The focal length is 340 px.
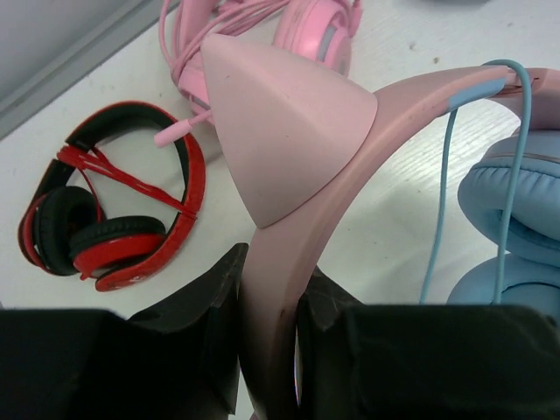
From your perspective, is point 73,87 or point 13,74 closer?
point 73,87

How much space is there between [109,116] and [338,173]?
0.342m

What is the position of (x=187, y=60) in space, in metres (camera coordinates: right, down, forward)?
(-0.078, -0.127, 0.281)

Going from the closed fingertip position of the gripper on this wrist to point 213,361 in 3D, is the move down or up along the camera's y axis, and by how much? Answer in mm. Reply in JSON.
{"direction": "down", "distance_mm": 18}

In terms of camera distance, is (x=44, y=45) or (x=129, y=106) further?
(x=44, y=45)

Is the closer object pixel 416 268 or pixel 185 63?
pixel 185 63

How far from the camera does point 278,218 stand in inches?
3.82

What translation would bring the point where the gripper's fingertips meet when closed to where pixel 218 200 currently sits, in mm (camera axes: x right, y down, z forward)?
(-62, -31, 215)

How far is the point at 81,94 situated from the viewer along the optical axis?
15.56 inches

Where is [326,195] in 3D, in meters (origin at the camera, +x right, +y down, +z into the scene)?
(0.011, -0.005, 0.086)

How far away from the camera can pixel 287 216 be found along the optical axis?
95 millimetres

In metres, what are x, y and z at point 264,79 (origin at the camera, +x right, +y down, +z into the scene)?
(-0.005, -0.036, 0.090)

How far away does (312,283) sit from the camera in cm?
9.7

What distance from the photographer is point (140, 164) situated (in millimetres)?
380

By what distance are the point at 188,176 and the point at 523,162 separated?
26.1 cm

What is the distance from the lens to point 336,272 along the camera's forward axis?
34.1cm

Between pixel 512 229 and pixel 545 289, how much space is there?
3.9cm

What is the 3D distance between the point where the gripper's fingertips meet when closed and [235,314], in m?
0.043

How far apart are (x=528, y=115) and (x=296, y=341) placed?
0.113 m

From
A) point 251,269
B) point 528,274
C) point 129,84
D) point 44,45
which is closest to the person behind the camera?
point 251,269

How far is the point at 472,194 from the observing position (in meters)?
0.153

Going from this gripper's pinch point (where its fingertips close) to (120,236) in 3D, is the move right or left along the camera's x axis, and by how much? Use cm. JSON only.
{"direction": "left", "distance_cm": 13.7}

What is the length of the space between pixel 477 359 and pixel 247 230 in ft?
1.092

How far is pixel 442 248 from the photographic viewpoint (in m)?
0.322

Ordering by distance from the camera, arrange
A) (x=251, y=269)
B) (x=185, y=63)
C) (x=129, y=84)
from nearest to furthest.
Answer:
1. (x=251, y=269)
2. (x=185, y=63)
3. (x=129, y=84)

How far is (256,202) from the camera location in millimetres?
100

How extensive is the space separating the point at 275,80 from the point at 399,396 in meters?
0.080
